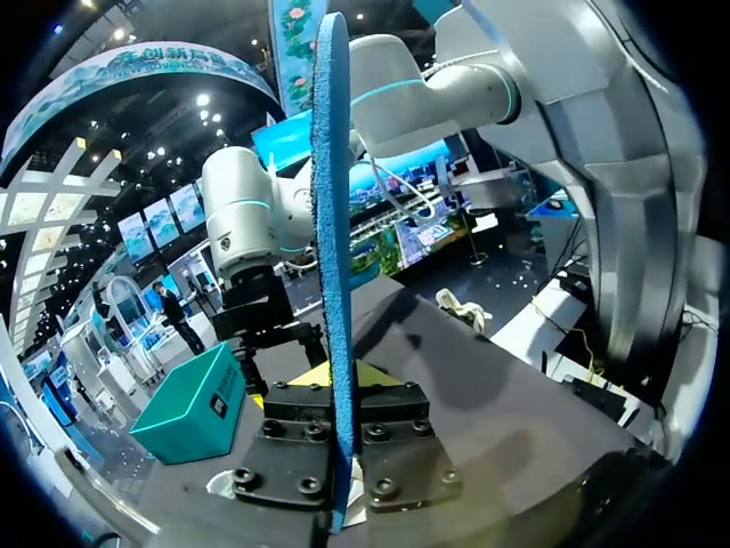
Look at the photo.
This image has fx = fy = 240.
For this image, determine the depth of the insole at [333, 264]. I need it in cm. 6.3
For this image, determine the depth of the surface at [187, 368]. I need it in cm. 65.9
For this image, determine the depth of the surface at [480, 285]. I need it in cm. 188.3
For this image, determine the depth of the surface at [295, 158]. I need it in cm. 196.7
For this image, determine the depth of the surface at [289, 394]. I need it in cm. 7.9
